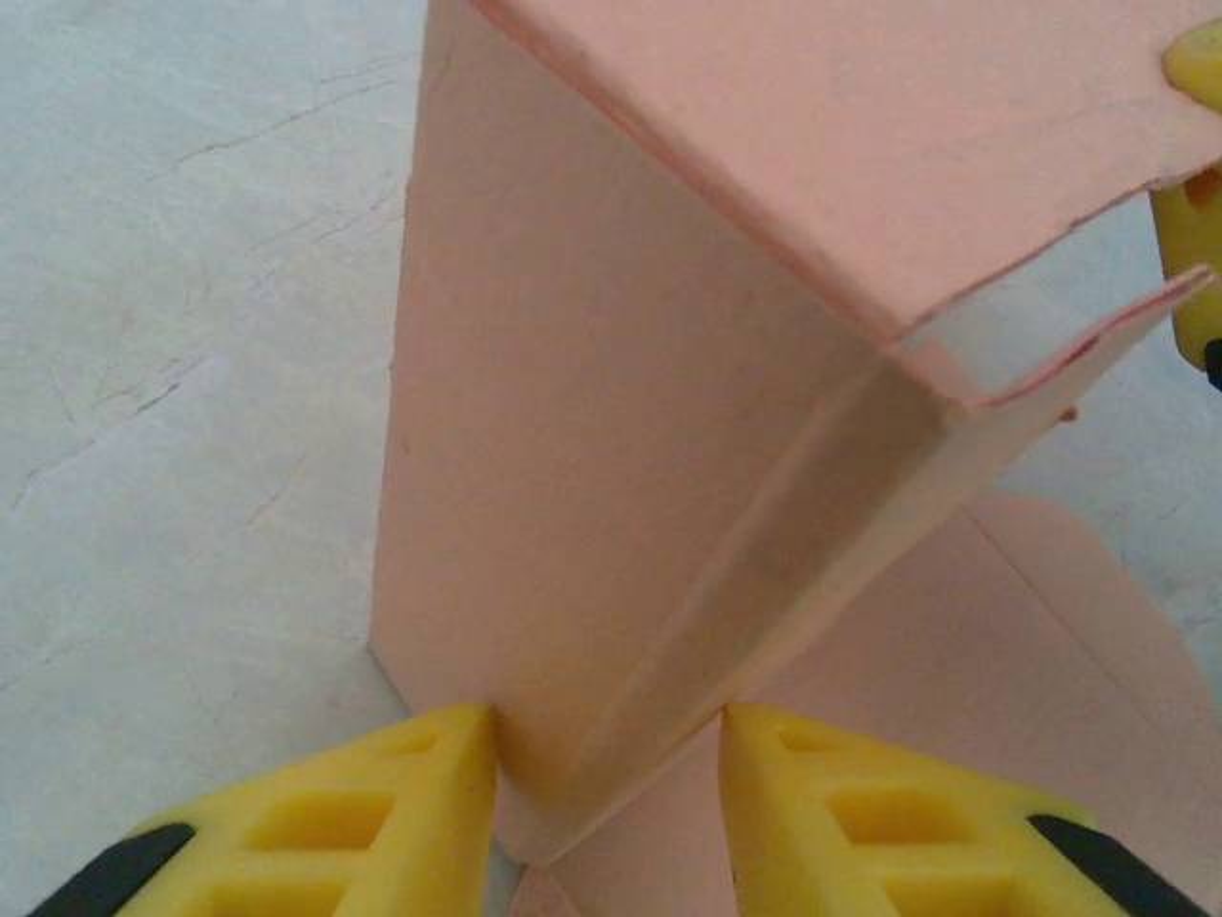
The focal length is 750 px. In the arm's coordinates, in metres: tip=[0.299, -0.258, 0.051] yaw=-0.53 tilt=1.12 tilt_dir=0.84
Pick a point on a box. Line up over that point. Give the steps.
Box: at (573, 478)
Where the gripper would land: (606, 744)
Gap right in the picture ≈ -0.021 m
Gap up in the picture ≈ 0.008 m
Picture right, in the arm's axes = (cos(yaw), sin(yaw)) = (cos(-0.53), sin(-0.53)) = (0.863, -0.506)
Picture up, in the arm's axes = (-sin(yaw), cos(yaw)) = (0.506, 0.863)
Move = gap right × picture right + gap up × picture up = -0.021 × (0.863, -0.506) + 0.008 × (0.506, 0.863) = (-0.014, 0.018) m
New position = tip + move = (0.299, -0.258) + (-0.014, 0.018) = (0.285, -0.240) m
Distance to move = √((-0.014)² + 0.018²) = 0.023 m
Lined up before moving (within 0.02 m)? 0.023 ≥ 0.02, so no
